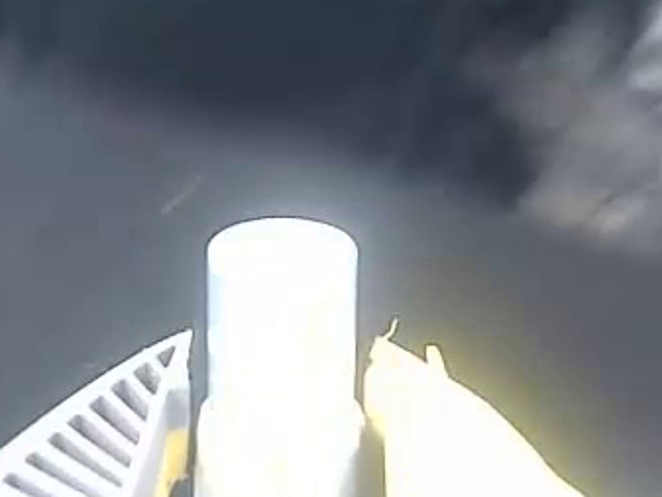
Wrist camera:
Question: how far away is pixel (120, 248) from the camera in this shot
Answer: roughly 445 mm

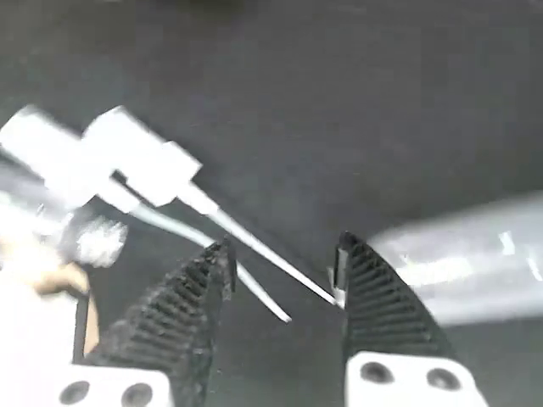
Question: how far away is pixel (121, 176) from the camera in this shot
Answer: roughly 180 mm

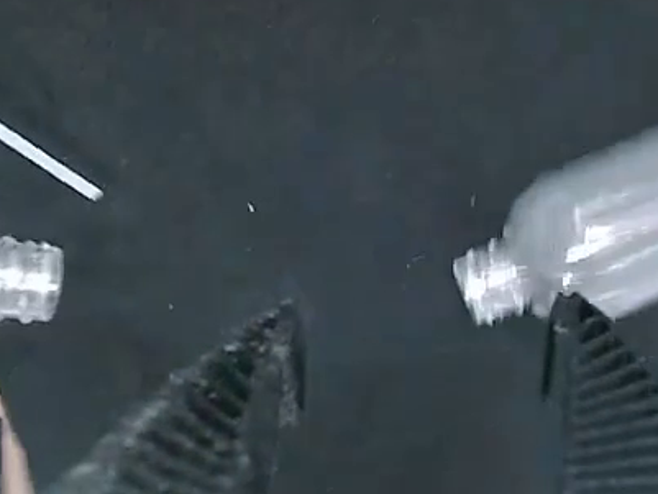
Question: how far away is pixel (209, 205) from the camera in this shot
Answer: roughly 200 mm

